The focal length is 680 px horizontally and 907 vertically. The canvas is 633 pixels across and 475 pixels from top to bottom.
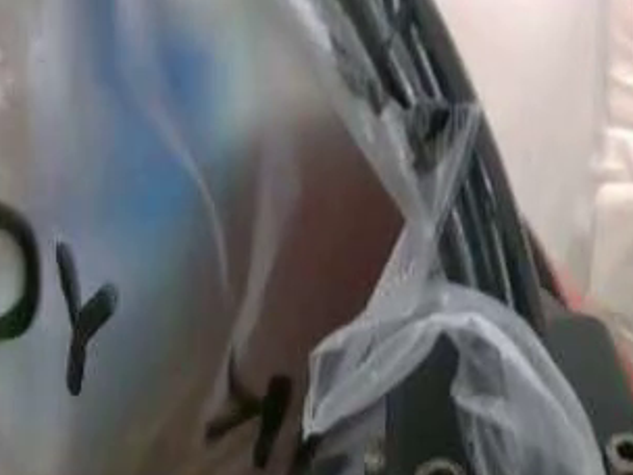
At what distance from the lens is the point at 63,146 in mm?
174

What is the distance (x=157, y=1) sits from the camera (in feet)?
0.524

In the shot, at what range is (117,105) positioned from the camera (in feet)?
0.566

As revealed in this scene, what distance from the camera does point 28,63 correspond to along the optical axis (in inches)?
6.65

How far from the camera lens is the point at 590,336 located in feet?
0.379

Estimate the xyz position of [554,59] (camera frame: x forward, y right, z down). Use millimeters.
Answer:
(428, 155, -86)

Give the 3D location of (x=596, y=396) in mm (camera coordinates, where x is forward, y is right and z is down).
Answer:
(103, 45, 19)

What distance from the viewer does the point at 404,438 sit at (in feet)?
0.338

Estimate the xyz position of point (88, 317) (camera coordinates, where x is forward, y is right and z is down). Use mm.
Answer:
(191, -60, 17)

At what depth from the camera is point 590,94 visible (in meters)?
0.418

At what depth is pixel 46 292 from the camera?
0.187 meters

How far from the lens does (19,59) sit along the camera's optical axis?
0.169 m
